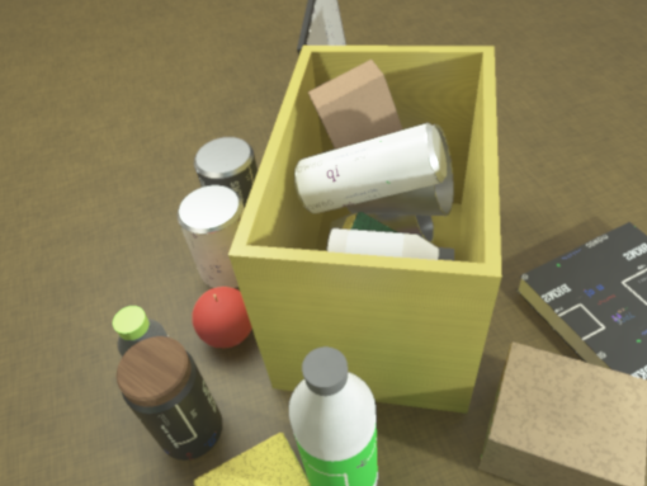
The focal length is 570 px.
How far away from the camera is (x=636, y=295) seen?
0.605m

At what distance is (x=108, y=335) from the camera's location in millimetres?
659

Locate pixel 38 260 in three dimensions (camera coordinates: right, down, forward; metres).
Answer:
(-0.381, 0.024, 0.749)

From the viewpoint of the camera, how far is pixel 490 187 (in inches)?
17.96

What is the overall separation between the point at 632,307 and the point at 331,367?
1.259ft

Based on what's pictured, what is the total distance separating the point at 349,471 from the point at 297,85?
366mm

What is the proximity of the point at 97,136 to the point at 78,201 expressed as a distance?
0.152m

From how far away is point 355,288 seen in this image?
437mm

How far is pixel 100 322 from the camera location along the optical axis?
672mm

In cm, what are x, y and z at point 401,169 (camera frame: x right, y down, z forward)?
(6.7, -6.3, 49.3)

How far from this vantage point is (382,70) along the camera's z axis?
619mm

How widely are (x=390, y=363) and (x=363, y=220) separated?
13.5cm

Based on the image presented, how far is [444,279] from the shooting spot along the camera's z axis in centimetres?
41.0

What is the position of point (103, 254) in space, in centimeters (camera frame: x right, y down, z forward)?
(-29.2, 1.5, 74.6)

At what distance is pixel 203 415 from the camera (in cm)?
51.4

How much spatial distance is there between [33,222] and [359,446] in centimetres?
61.1

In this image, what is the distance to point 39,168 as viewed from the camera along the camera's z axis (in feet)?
2.888

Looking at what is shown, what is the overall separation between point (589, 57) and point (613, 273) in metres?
0.477
